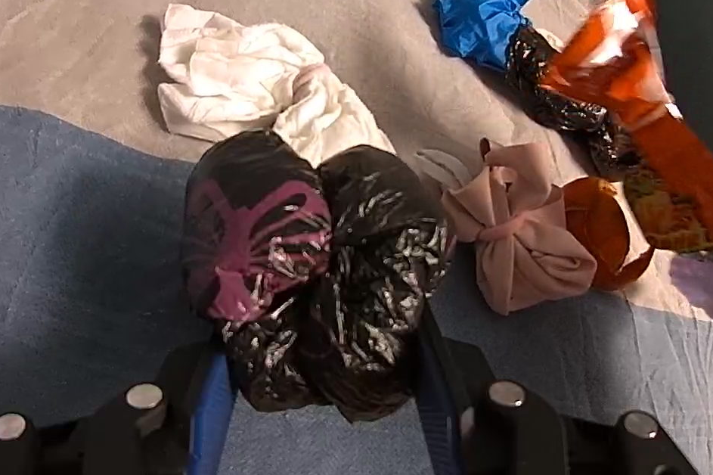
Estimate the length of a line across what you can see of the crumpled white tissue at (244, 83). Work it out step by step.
Real size: about 9.1 cm
Endpoints: (159, 65), (368, 109)
Size in the image = sqrt((368 - 159)^2 + (109 - 65)^2) = 214 px
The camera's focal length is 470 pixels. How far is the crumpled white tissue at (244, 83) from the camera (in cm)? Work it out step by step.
Depth = focal length * real size / size in the image = 470 * 9.1 / 214 = 20.0 cm
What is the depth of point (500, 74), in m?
0.295
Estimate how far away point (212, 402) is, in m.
0.083
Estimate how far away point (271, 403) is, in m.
0.098
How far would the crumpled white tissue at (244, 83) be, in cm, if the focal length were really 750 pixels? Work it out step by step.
Depth = focal length * real size / size in the image = 750 * 9.1 / 214 = 31.9 cm
